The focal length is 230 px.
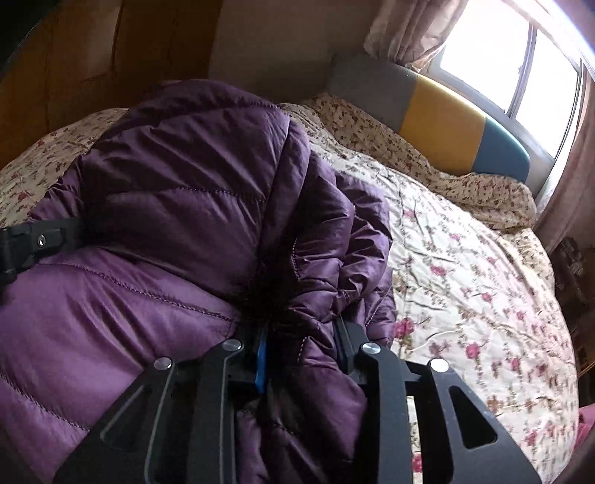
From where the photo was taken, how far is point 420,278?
0.224 m

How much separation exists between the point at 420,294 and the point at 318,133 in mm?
631

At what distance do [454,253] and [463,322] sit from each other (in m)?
0.129

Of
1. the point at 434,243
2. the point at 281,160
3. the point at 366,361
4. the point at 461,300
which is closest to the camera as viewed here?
the point at 366,361

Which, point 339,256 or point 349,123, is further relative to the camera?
point 349,123

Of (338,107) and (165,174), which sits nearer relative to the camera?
(165,174)

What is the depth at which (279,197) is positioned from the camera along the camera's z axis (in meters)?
0.118

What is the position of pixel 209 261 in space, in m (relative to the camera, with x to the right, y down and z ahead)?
(-0.042, 0.006, 0.105)

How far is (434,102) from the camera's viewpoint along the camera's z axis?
699 mm

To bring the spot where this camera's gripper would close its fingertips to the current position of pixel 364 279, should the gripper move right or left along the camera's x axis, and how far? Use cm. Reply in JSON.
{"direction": "right", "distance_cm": 3.2}

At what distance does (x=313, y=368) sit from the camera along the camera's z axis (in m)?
0.069

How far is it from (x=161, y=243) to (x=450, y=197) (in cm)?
103.2

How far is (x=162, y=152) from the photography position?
10.1 cm

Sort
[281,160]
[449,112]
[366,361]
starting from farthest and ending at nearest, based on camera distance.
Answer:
[449,112] > [281,160] > [366,361]

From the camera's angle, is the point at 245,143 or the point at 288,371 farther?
the point at 245,143

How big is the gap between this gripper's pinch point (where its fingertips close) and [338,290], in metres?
0.036

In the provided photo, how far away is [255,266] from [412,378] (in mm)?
89

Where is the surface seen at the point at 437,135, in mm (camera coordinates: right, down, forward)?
(599, -487, 754)

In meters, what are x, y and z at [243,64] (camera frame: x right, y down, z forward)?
(-0.356, -1.223, 1.119)

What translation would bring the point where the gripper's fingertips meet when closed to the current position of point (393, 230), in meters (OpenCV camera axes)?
(0.123, -0.062, 0.148)

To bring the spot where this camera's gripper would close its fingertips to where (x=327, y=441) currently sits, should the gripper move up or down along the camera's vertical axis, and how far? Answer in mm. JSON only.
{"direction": "down", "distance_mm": 18}

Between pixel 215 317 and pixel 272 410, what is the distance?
0.052 m

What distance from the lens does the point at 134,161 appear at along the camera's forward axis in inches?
3.74

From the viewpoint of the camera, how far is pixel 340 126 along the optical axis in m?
0.851

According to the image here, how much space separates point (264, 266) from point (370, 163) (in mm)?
579

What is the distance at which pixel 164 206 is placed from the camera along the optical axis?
0.096 m

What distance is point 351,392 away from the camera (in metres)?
0.060
